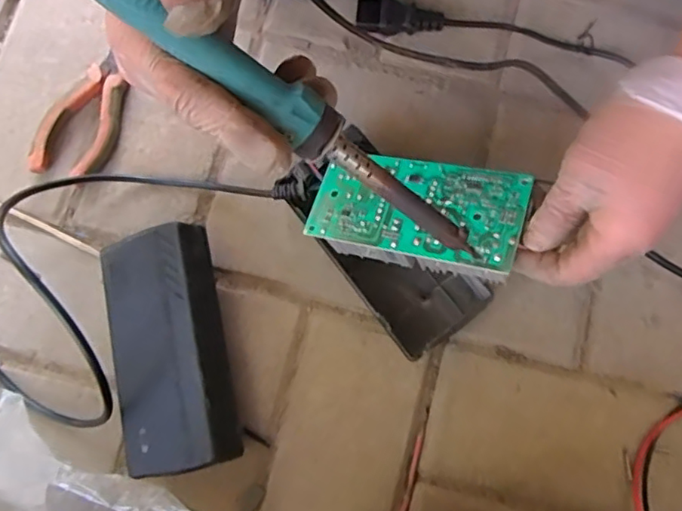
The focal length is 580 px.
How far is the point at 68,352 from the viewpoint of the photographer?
430mm

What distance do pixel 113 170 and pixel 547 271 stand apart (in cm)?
33.3

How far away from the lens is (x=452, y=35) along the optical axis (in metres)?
0.47

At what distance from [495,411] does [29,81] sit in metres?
0.44

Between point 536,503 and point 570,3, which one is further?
point 570,3

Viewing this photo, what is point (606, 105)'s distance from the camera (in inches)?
11.49

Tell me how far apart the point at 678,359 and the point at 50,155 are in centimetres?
49.1

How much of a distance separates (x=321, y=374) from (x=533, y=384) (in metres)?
0.15

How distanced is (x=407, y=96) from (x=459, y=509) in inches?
12.21

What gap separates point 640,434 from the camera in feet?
1.30

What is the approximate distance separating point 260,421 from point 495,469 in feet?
0.56

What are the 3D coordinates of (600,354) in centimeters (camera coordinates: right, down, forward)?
(18.9, 7.2, 41.0)

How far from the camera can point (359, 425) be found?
0.41 m

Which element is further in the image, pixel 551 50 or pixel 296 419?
pixel 551 50

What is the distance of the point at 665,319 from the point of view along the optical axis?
16.17 inches

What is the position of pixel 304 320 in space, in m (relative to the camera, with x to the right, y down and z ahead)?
(-0.027, 0.049, 0.432)

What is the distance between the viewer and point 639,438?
15.61 inches

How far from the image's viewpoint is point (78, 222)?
1.479ft

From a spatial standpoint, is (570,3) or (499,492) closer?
(499,492)

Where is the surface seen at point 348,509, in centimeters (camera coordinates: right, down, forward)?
(0.6, 17.7, 40.1)

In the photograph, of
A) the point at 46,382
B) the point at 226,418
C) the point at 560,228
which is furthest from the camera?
the point at 46,382

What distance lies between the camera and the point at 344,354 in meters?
0.42

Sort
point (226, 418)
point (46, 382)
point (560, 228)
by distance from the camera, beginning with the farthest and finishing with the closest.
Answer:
1. point (46, 382)
2. point (226, 418)
3. point (560, 228)
